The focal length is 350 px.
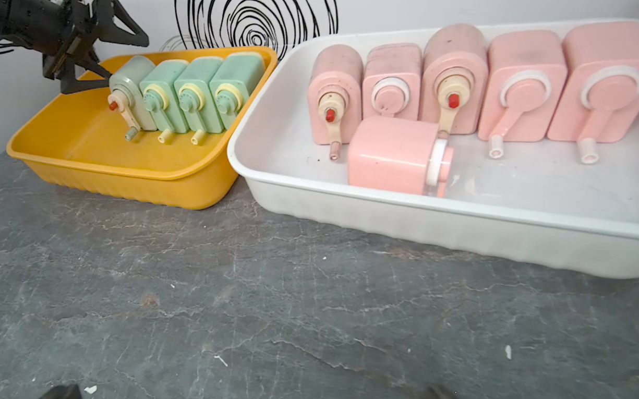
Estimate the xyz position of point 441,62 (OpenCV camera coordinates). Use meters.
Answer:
(0.108, -0.119, 0.357)

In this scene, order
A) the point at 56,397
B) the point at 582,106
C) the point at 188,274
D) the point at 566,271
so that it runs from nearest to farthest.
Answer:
the point at 56,397 → the point at 566,271 → the point at 188,274 → the point at 582,106

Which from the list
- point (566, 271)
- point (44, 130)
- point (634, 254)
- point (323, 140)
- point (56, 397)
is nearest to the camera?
point (56, 397)

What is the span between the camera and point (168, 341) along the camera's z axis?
28.7cm

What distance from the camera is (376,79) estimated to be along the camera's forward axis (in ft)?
1.21

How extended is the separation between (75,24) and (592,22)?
1.716 ft

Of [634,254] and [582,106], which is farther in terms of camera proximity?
[582,106]

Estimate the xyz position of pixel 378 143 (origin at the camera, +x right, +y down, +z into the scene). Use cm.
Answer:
(4.4, -4.2, 30.0)

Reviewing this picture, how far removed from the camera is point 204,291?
12.45 inches

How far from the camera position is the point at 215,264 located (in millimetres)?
337

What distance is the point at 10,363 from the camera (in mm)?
280

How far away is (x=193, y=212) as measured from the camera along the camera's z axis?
1.262ft

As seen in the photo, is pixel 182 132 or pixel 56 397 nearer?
pixel 56 397

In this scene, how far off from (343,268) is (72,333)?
26.6 cm

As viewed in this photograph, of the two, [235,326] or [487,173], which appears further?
[487,173]

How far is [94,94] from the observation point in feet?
1.75

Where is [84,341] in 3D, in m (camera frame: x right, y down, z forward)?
(-0.221, 0.126, 0.291)

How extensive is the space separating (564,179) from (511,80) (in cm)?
9.4

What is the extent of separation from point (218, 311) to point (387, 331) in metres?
0.14

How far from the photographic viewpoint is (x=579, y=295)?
292mm

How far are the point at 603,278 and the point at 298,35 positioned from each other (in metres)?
0.51

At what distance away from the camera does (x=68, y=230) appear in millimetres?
388

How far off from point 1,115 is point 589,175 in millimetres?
897
